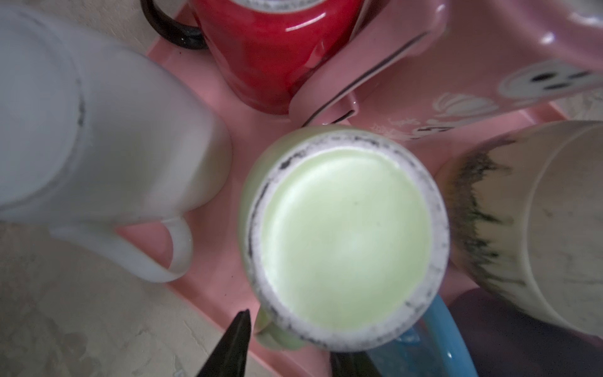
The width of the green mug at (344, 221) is 5.8 centimetres.
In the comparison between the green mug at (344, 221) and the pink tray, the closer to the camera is the green mug.
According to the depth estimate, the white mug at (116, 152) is 6.5 centimetres from the camera.
